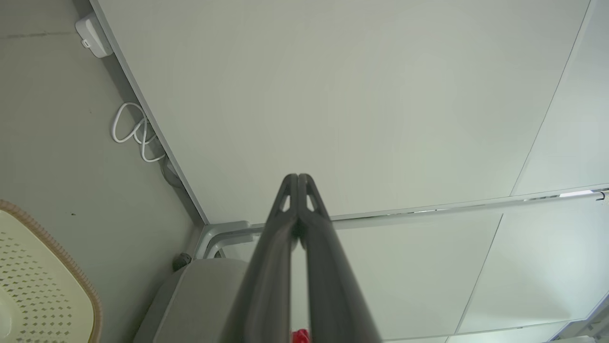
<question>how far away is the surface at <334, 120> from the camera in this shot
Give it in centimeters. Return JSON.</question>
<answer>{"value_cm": 69.0}</answer>
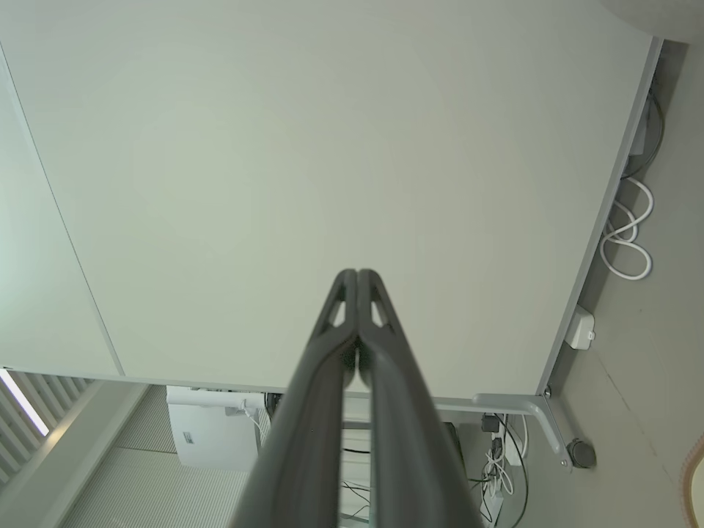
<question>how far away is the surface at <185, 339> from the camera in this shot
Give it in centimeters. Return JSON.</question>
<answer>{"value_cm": 94.8}</answer>
